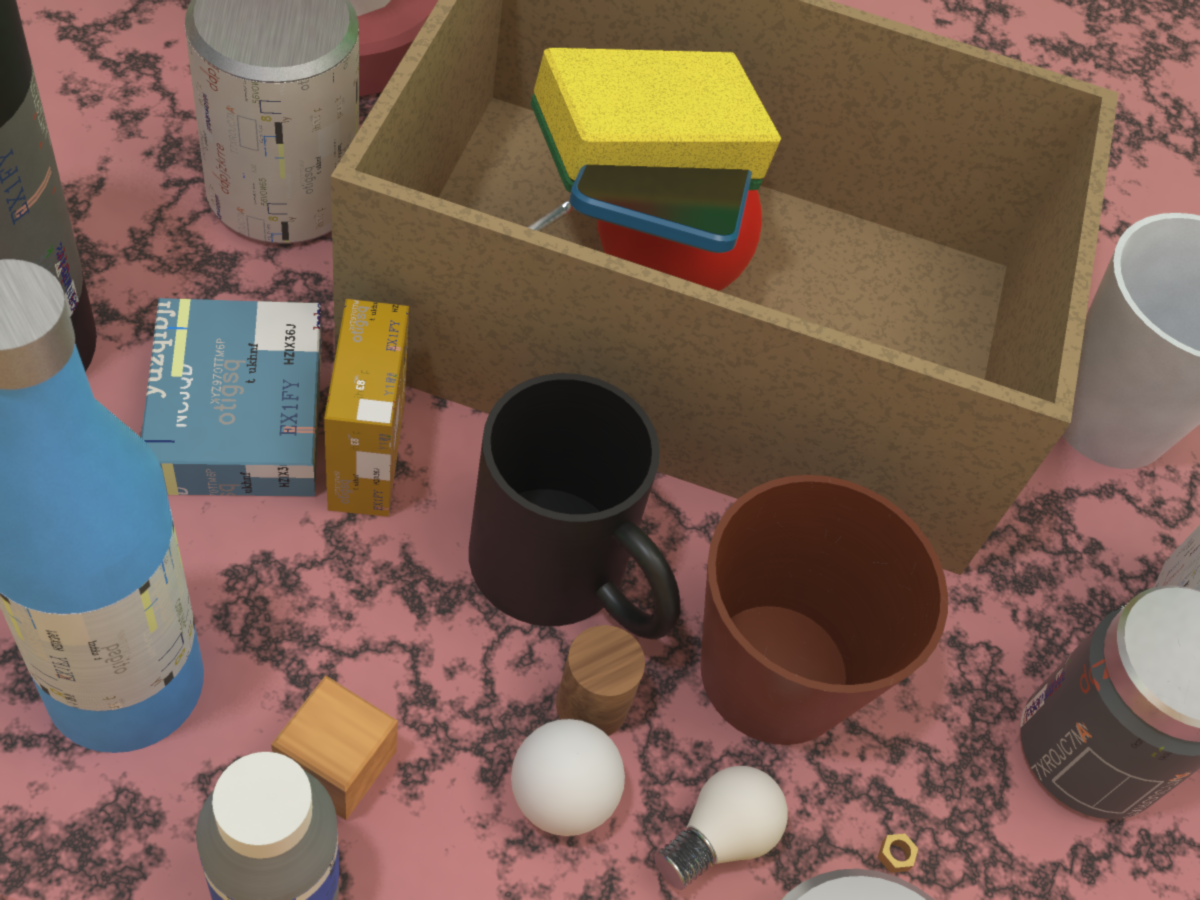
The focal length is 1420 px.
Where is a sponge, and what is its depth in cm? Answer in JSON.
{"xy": [651, 111], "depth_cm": 60.4}
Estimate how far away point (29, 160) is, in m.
0.525
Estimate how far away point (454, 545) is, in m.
0.610
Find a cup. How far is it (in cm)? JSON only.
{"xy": [1135, 357], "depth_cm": 61.7}
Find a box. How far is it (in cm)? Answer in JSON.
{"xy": [235, 396], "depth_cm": 60.6}
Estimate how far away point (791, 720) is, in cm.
54.5
